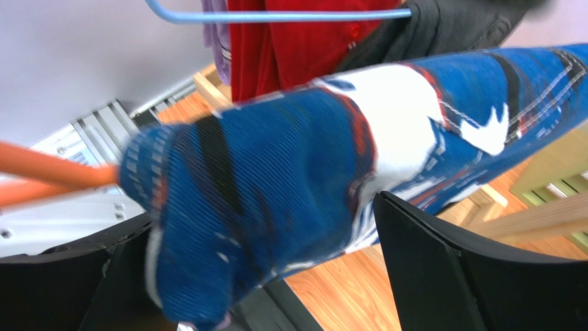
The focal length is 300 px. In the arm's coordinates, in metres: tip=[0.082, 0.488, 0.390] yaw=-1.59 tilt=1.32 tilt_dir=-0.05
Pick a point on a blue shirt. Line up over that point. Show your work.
Blue shirt: at (289, 179)
Where the gripper would land: (289, 198)
Offset right in the image ≈ -0.005 m
Offset up in the image ≈ -0.013 m (as if seen from straight overhead; perspective puts the point's pixel above the landing spot)
Image right, in the arm's axes = (cos(yaw), sin(yaw)) = (cos(-1.59), sin(-1.59)) = (-0.019, -1.000)
Image up, in the arm's axes = (-sin(yaw), cos(yaw)) = (1.000, -0.019)
Move = offset right × image right + offset up × image up = -0.005 × (-0.019, -1.000) + (-0.013) × (1.000, -0.019) = (-0.013, 0.005) m
New position = tip + move = (0.082, 0.488) + (-0.013, 0.005) = (0.069, 0.493) m
Length of the move = √((-0.013)² + 0.005²) = 0.014 m
Lined up to begin with (within 0.02 m)? 0.014 < 0.02, so yes
